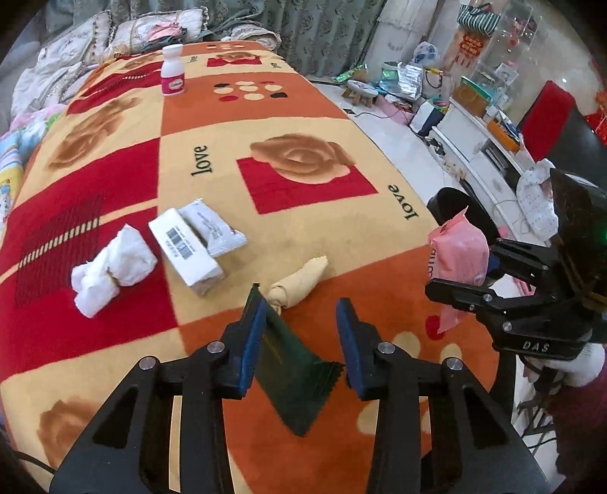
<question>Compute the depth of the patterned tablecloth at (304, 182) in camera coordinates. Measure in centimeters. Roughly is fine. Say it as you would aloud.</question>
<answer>twenty-six centimetres</answer>
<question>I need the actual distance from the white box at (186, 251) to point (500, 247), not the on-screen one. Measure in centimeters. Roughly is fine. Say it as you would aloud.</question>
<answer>twenty-seven centimetres</answer>
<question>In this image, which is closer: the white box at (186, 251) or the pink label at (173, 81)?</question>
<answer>the white box</answer>
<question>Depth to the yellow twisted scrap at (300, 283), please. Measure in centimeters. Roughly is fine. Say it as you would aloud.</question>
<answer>eighteen centimetres</answer>
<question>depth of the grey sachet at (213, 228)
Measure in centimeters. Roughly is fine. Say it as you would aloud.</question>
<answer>seventeen centimetres</answer>
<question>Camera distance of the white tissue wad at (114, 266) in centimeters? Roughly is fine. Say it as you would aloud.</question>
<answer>thirteen centimetres</answer>
